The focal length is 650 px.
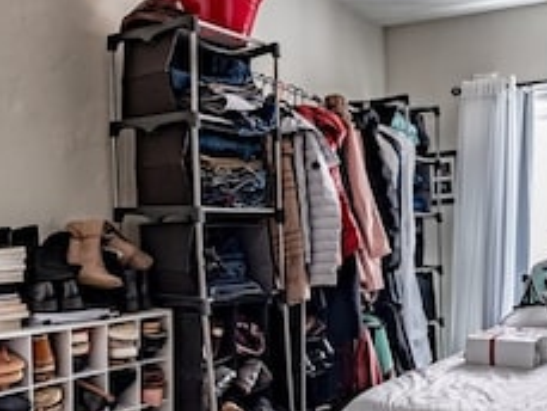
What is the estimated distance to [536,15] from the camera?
380 centimetres

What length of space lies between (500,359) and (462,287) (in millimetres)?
1387

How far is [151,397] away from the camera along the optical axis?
259cm

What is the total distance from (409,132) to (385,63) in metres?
0.96

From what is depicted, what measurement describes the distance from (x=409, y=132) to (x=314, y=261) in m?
1.20

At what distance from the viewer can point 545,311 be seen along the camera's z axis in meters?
3.01

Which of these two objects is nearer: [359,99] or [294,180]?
[294,180]

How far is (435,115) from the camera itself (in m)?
4.18

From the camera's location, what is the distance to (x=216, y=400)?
8.64ft

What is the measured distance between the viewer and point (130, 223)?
3004 millimetres

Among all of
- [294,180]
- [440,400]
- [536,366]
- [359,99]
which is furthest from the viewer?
[359,99]

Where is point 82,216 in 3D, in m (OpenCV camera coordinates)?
(-0.68, 0.05, 2.84)

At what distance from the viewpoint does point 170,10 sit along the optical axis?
8.99 feet

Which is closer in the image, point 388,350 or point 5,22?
point 5,22

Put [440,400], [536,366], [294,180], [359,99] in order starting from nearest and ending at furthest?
[440,400] → [536,366] → [294,180] → [359,99]

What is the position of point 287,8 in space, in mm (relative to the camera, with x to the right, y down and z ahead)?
(117, -1077, 3759)

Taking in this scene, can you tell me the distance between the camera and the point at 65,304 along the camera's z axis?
2414 millimetres

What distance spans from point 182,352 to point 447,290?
191 centimetres

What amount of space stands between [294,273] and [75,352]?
909 mm

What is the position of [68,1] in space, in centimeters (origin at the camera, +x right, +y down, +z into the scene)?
(-71, -76, 283)

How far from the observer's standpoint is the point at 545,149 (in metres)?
3.79

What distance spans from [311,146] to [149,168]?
0.66 metres
